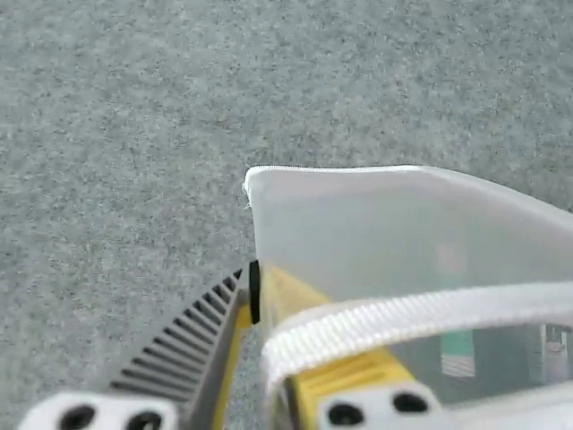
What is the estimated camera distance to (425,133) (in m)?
0.298

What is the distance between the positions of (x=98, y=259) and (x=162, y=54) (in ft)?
0.511

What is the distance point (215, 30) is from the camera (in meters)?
0.310

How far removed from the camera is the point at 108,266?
0.878 ft

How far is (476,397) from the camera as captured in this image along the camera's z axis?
193mm

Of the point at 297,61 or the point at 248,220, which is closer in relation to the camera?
the point at 248,220

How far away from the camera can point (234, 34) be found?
1.019ft

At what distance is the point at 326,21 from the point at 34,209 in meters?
0.251

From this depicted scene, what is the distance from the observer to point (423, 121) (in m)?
0.300

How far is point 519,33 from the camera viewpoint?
0.320 meters

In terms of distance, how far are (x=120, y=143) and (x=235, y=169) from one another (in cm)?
8.3

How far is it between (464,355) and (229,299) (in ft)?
0.529

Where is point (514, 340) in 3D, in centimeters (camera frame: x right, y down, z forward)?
(11.4, 6.2, 19.6)

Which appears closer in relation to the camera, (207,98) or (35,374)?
(35,374)

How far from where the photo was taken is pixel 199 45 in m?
0.307

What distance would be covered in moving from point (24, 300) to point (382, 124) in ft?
0.885

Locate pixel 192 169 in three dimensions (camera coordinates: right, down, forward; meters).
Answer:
(-0.058, -0.029, 0.285)

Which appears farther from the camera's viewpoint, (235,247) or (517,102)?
(517,102)

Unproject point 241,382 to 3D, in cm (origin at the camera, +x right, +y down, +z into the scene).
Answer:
(-2.2, 10.6, 25.5)

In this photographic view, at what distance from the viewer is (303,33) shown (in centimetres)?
31.3

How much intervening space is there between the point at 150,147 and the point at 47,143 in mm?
71
